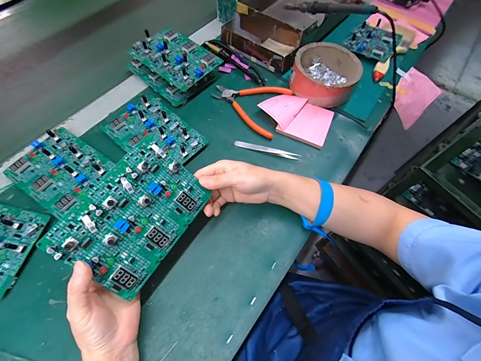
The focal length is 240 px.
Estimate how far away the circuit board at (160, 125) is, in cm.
40.4
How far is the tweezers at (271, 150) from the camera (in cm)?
41.0
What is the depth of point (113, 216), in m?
0.257
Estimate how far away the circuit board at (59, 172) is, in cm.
36.3
